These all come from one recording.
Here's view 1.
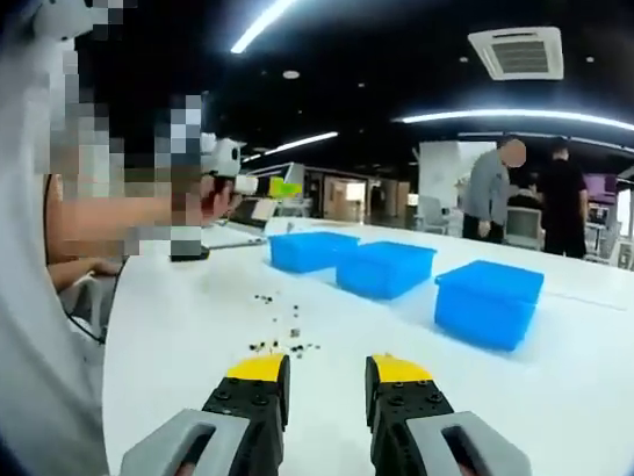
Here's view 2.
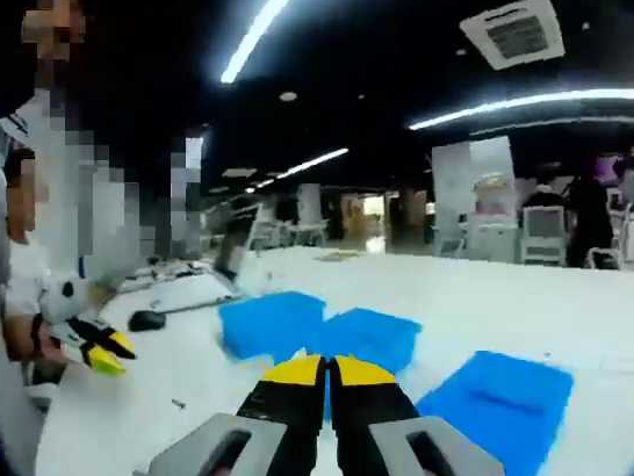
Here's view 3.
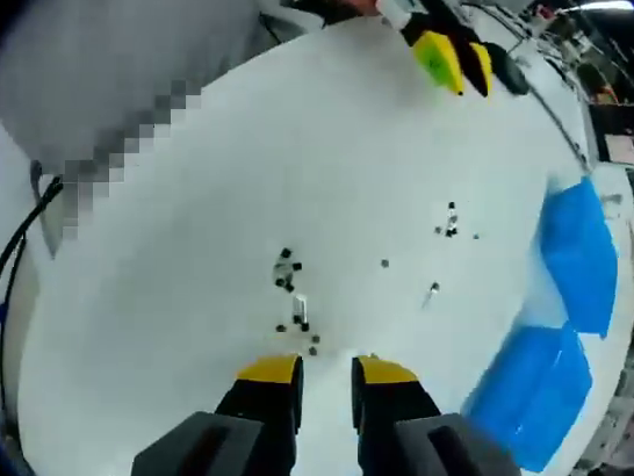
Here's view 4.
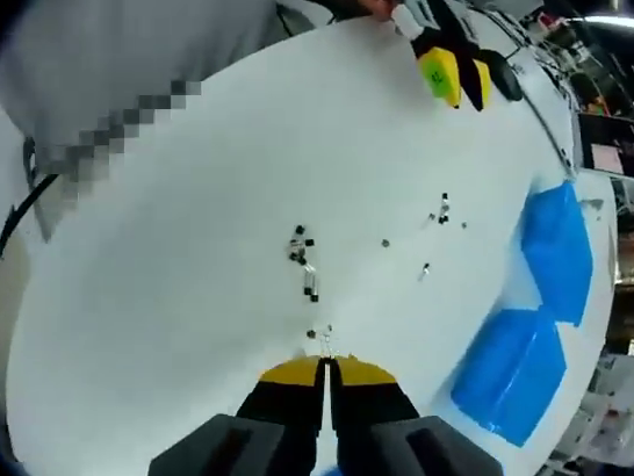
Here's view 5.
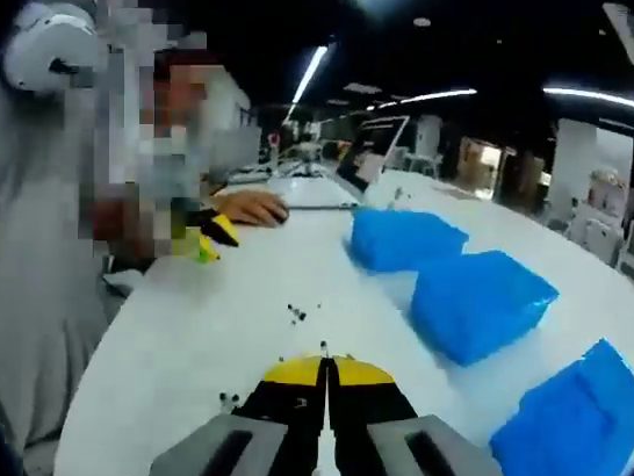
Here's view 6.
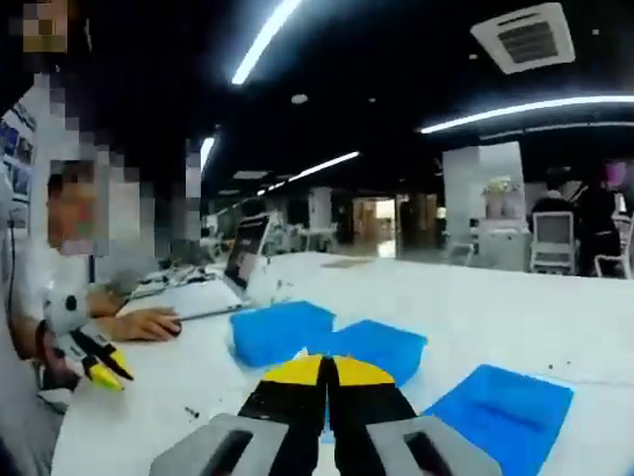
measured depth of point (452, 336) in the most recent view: 362 millimetres
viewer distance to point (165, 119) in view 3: 149 millimetres
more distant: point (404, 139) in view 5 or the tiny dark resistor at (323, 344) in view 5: Point (404, 139) in view 5
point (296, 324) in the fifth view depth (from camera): 229 millimetres
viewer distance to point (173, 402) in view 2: 204 millimetres
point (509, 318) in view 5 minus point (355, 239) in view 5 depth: -228 millimetres
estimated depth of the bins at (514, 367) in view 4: 127 millimetres
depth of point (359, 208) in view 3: 152 millimetres
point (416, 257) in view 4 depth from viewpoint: 170 millimetres
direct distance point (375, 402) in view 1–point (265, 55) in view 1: 3205 millimetres
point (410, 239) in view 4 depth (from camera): 171 millimetres
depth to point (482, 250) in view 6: 2669 millimetres
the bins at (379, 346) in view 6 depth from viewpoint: 319 millimetres
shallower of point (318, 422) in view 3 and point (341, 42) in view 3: Point (318, 422) in view 3
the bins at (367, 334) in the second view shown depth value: 335 millimetres
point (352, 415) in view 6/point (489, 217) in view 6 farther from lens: Point (489, 217) in view 6
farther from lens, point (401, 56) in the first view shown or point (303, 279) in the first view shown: Point (401, 56) in the first view shown
